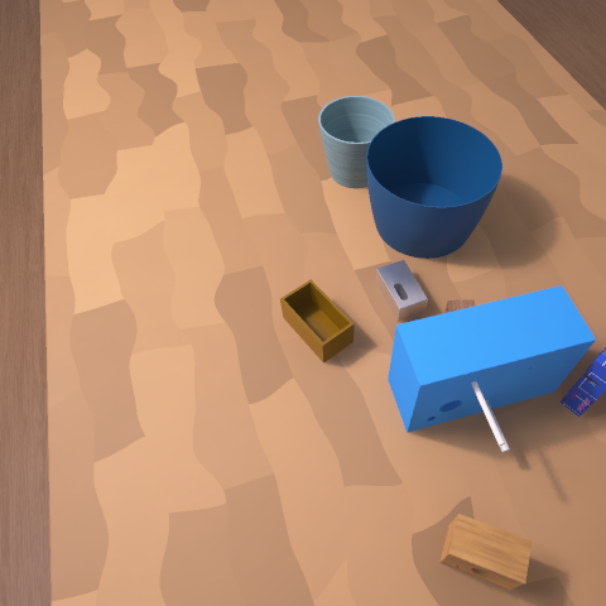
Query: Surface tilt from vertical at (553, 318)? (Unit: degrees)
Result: 90 degrees
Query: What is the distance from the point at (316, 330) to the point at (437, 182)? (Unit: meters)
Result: 0.295m
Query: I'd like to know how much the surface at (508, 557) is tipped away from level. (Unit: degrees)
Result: 0 degrees
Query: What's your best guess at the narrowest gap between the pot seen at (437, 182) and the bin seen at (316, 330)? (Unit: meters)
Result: 0.122m
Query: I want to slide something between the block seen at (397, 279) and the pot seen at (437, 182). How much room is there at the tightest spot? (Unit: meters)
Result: 0.023m
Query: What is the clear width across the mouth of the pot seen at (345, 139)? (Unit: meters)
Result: 0.098m
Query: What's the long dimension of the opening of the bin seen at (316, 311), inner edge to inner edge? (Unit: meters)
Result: 0.073m
